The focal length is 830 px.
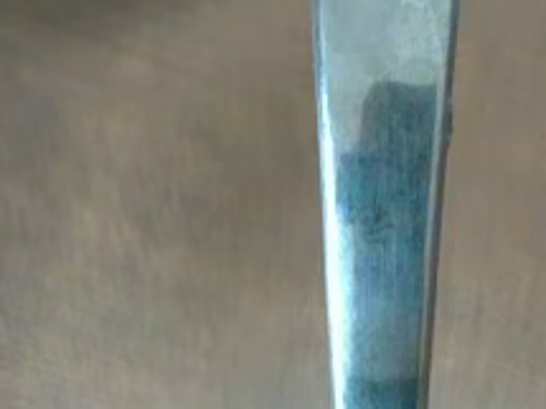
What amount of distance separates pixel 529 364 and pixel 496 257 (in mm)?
31

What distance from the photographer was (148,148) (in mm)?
224

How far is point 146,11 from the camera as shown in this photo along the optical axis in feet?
0.749

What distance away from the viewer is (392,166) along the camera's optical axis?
6.5 centimetres

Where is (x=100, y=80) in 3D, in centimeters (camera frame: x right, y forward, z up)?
(-4.4, 22.6, 3.3)

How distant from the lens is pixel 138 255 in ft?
0.726

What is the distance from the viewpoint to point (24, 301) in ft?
0.721

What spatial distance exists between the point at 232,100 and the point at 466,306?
3.32 inches

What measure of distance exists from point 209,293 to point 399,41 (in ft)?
0.544

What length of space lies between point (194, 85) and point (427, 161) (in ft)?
0.550

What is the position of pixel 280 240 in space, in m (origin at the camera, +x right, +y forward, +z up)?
(0.003, 0.222, -0.010)

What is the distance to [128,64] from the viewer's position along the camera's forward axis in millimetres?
227

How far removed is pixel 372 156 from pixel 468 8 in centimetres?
17.9

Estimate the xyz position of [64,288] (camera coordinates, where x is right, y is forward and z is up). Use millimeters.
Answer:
(-53, 220, -22)

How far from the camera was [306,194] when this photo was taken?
0.223 metres

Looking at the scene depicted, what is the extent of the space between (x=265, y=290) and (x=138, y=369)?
39 millimetres

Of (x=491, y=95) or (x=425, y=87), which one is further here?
(x=491, y=95)

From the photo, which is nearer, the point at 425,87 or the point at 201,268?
the point at 425,87

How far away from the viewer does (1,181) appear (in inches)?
8.77

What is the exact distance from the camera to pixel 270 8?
229mm
